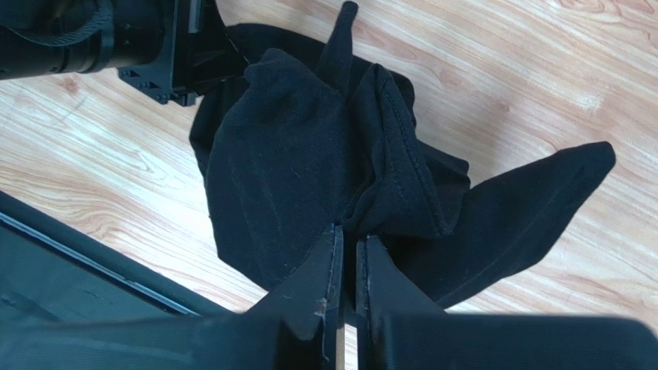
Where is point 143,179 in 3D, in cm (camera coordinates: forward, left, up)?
(40.6, 16.2, 0.5)

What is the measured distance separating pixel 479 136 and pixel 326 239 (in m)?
0.27

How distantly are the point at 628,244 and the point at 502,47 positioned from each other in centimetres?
19.0

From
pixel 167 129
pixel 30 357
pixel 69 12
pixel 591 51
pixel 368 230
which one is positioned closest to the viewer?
pixel 30 357

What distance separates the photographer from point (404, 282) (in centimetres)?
9.5

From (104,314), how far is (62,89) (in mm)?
205

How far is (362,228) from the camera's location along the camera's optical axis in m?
0.14

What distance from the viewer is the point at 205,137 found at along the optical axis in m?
0.38

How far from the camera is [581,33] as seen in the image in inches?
13.53

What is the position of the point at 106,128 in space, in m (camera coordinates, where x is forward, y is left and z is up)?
(0.406, 0.195, 0.050)

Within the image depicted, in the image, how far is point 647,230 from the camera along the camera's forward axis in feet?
1.15

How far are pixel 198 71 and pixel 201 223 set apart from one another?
143mm

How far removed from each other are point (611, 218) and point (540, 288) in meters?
0.08

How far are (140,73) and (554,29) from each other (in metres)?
0.31

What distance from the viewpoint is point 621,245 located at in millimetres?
353

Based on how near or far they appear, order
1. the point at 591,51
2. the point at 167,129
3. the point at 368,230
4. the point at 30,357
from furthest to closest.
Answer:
the point at 167,129, the point at 591,51, the point at 368,230, the point at 30,357

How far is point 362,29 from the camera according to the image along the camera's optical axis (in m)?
0.37

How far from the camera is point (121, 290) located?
1.368 feet

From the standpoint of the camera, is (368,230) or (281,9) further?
(281,9)

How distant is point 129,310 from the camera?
0.42 m

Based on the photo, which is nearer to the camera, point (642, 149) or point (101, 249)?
point (642, 149)

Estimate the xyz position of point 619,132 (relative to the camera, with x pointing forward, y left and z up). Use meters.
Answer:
(0.346, -0.232, 0.042)
